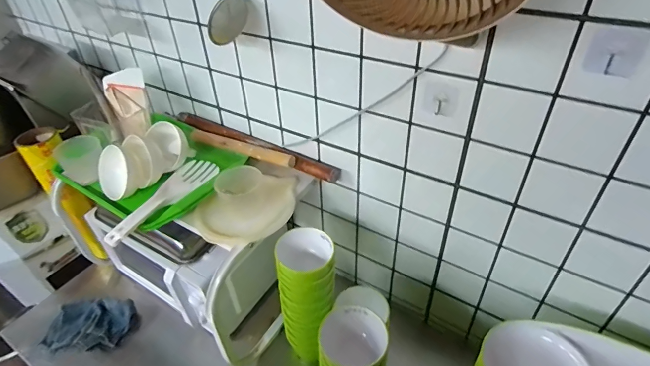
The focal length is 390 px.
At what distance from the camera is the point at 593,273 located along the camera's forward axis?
653 mm

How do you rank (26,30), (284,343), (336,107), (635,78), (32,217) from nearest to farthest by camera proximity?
(635,78), (336,107), (284,343), (32,217), (26,30)

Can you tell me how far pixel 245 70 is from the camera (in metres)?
0.861

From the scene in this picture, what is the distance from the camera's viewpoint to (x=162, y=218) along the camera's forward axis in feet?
2.440

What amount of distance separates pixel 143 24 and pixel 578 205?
3.361 ft

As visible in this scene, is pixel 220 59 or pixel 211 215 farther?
pixel 220 59

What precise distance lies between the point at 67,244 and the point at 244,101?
716 millimetres

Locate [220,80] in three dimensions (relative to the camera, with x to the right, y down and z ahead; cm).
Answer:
(-25.3, -24.8, 93.0)

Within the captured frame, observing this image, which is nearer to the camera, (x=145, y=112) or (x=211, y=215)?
(x=211, y=215)

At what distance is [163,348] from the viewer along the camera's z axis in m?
0.939

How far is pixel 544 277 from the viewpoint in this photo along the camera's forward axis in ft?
2.362

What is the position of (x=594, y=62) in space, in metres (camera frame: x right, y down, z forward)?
(0.340, -0.152, 0.485)

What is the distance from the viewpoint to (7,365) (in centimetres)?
123.6

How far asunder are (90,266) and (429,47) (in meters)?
1.125

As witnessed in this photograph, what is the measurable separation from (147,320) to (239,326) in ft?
0.836

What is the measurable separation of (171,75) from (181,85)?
0.042 m

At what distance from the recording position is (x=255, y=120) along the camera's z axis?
932 mm

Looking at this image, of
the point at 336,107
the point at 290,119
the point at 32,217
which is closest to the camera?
the point at 336,107

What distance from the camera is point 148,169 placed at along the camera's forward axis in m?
0.831

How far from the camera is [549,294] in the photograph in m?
0.725

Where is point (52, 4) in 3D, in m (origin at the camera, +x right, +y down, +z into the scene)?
(-0.873, -0.572, 1.233)

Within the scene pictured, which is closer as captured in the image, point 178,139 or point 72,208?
point 178,139

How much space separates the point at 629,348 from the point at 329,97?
2.058 ft
